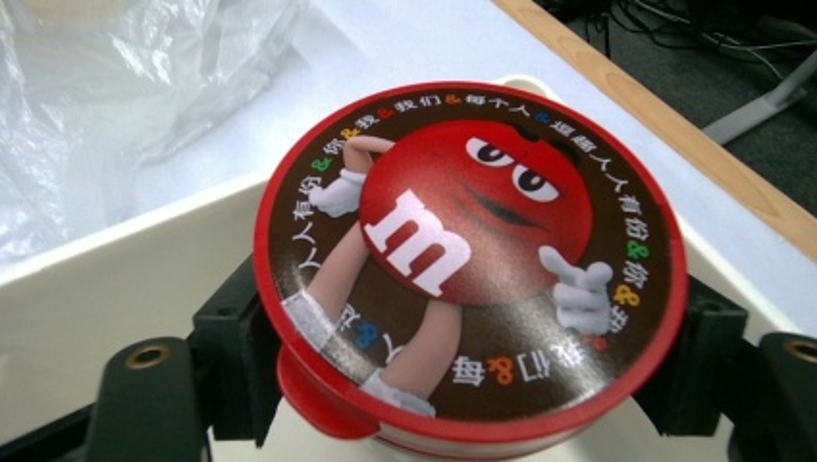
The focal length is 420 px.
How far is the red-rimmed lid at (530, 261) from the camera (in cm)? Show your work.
True span ≈ 5.6 cm
Endpoints: (255, 261), (683, 261)
Span in pixels = 683 - 255 = 428 px
Distance = focal length * true span / span in pixels = 420 * 5.6 / 428 = 5.5 cm
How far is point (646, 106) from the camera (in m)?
0.281
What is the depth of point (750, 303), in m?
0.104
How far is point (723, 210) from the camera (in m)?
0.224
